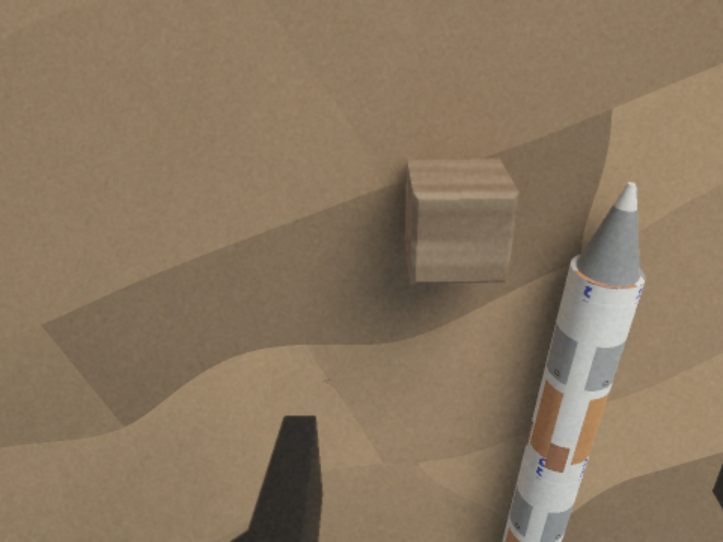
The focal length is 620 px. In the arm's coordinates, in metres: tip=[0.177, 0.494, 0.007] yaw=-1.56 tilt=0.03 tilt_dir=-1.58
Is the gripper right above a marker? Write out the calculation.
Marker: pixel (579, 374)
Spot straight below the gripper: (471, 287)
Gap right in the image ≈ 0.024 m
Gap up in the image ≈ -0.015 m
Image right, in the arm's axes = (cos(yaw), sin(yaw)) = (cos(-1.56), sin(-1.56)) = (0.011, -1.000)
Image up, in the arm's axes = (-sin(yaw), cos(yaw)) = (1.000, 0.011)
Move = gap right × image right + gap up × image up = 0.024 × (0.011, -1.000) + (-0.015) × (1.000, 0.011) = (-0.015, -0.024) m
New position = tip + move = (0.177, 0.494) + (-0.015, -0.024) = (0.162, 0.470) m
Length of the move = √((-0.015)² + (-0.024)²) = 0.028 m
Lined up (within 0.02 m)? 0.028 ≥ 0.02, so no
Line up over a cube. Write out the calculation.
Cube: pixel (458, 220)
Spot straight below the gripper: (471, 287)
Gap right in the image ≈ -0.008 m
Gap up in the image ≈ 0.028 m
Image right, in the arm's axes = (cos(yaw), sin(yaw)) = (cos(-1.56), sin(-1.56)) = (0.011, -1.000)
Image up, in the arm's axes = (-sin(yaw), cos(yaw)) = (1.000, 0.011)
Move = gap right × image right + gap up × image up = -0.008 × (0.011, -1.000) + 0.028 × (1.000, 0.011) = (0.028, 0.008) m
New position = tip + move = (0.177, 0.494) + (0.028, 0.008) = (0.205, 0.502) m
Length of the move = √(0.028² + 0.008²) = 0.029 m
Lined up to begin with (within 0.02 m)? 0.029 ≥ 0.02, so no
